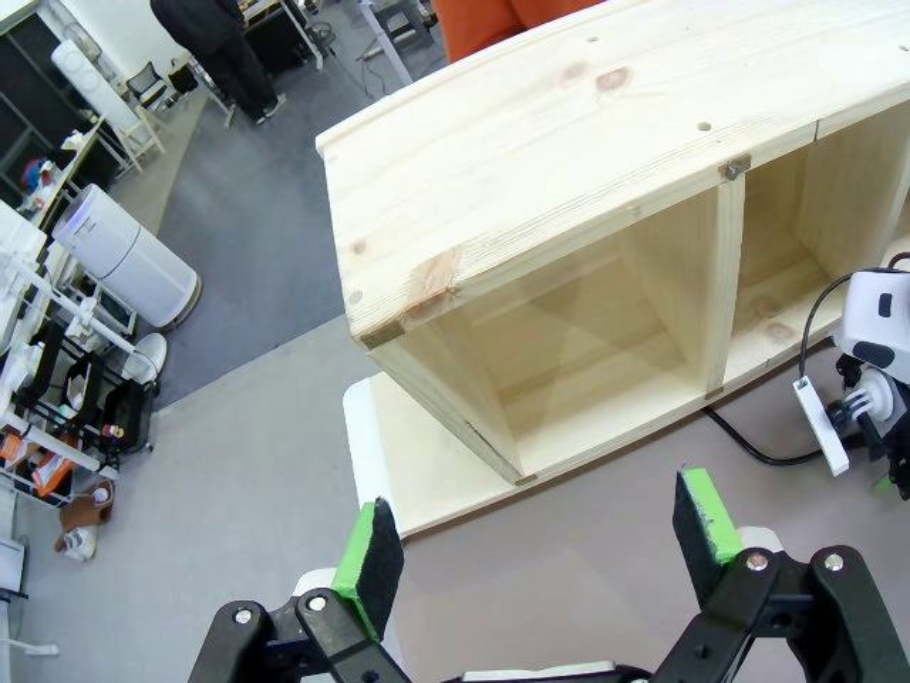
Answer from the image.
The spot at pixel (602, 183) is 333 mm above the work surface.
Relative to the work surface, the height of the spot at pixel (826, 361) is 0 mm.
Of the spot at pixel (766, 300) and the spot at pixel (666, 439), the spot at pixel (766, 300) is higher.
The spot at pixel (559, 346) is 68 mm above the work surface.
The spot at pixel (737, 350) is 67 mm above the work surface.
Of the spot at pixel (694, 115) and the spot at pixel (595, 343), the spot at pixel (694, 115) is higher.
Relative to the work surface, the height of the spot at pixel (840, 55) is 332 mm.
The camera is 510 mm above the work surface.
